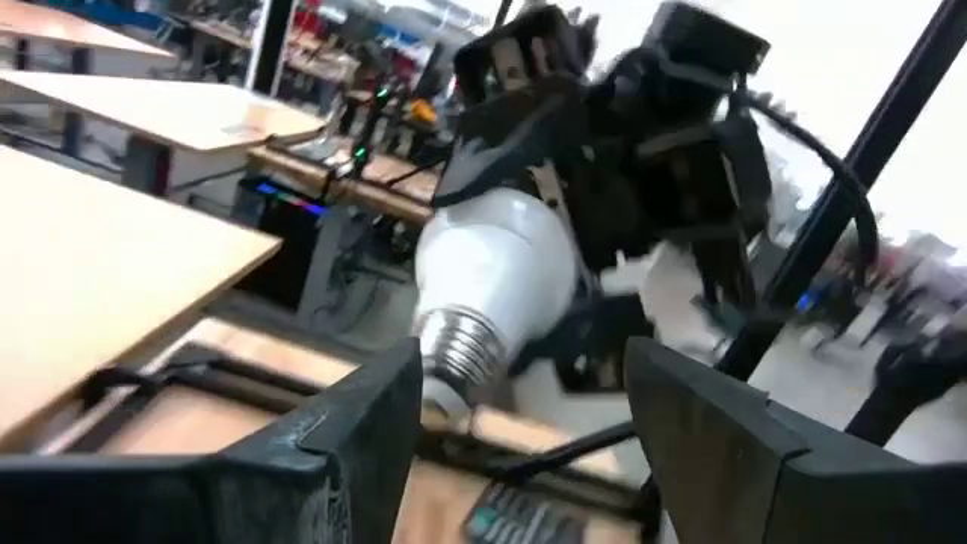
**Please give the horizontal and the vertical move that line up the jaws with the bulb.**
Left 8 mm, then up 9 mm.

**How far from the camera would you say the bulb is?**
Roughly 162 mm.

